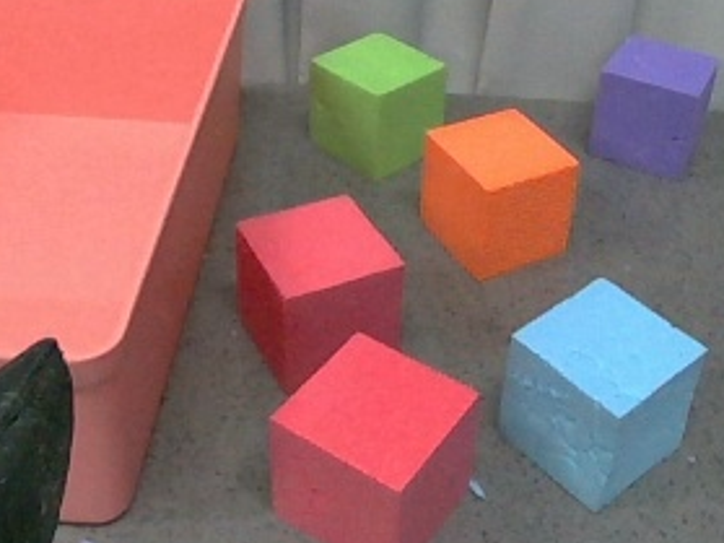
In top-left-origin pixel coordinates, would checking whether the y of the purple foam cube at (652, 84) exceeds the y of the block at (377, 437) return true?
no
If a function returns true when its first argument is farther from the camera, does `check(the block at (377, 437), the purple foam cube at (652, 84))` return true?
no
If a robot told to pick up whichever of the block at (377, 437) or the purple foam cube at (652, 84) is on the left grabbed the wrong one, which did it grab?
the purple foam cube
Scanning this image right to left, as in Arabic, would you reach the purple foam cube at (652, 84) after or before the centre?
before
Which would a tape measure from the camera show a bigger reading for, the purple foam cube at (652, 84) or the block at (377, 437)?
the purple foam cube
